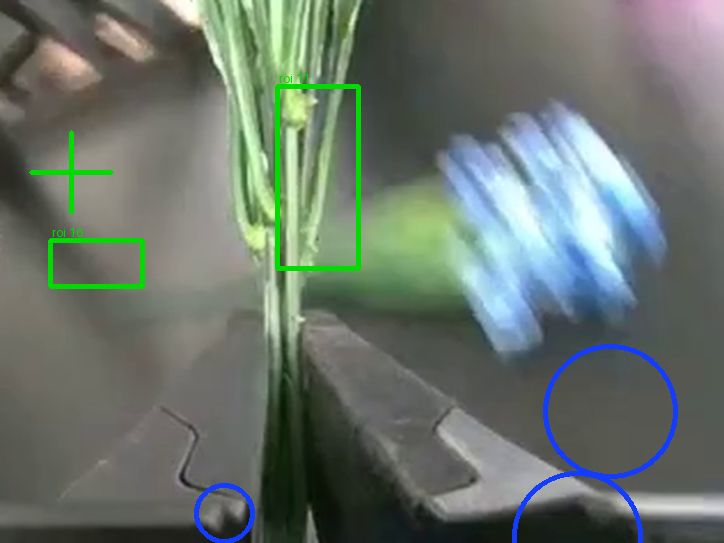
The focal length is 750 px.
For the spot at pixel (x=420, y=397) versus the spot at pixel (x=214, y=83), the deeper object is the spot at pixel (x=214, y=83).
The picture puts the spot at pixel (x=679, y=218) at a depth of 16 inches.
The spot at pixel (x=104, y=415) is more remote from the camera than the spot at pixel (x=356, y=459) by 13 inches.
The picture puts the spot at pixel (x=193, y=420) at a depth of 3 inches.
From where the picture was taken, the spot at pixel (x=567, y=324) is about 15 inches away.
